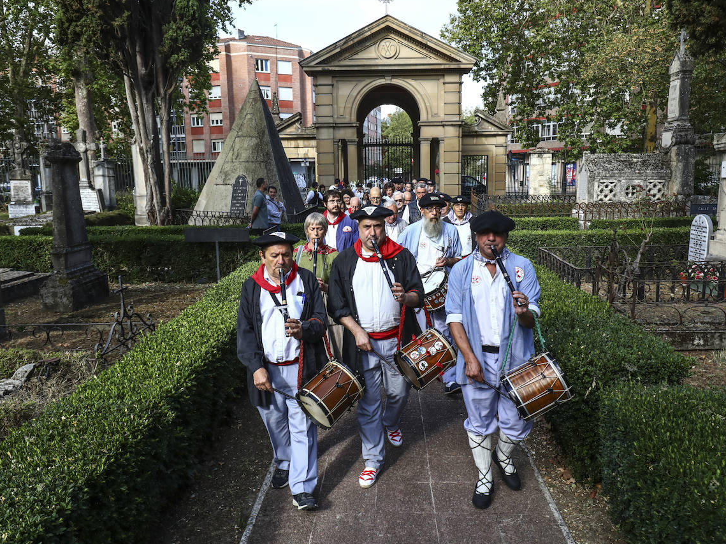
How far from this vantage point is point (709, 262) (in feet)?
30.2

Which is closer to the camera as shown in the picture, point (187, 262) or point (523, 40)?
point (187, 262)

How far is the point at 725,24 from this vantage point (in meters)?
9.57

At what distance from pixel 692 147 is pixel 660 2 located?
7188 millimetres

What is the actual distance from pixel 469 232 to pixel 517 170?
53475 millimetres

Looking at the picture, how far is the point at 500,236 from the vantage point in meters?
4.07

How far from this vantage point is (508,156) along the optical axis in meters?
55.3

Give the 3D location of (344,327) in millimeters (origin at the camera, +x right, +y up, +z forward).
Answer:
(-153, -462, 4769)

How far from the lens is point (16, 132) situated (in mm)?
35772

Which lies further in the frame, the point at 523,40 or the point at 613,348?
the point at 523,40

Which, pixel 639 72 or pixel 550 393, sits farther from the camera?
pixel 639 72

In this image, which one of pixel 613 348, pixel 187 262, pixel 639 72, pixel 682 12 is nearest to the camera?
pixel 613 348

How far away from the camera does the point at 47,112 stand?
130 feet

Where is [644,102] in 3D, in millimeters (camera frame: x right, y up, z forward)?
(11552, 6962, 23190)

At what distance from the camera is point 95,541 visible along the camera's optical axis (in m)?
3.09

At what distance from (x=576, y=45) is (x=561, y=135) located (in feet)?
15.1

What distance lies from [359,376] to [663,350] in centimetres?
246

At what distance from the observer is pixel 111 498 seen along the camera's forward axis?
3251 mm

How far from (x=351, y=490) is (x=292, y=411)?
0.81m

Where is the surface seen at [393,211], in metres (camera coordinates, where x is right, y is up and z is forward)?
(0.27, 0.54, 5.05)

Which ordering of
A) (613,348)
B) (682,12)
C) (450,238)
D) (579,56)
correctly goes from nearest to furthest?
(613,348), (450,238), (682,12), (579,56)

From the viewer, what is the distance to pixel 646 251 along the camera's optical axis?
1214 cm

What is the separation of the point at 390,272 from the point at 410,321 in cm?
45
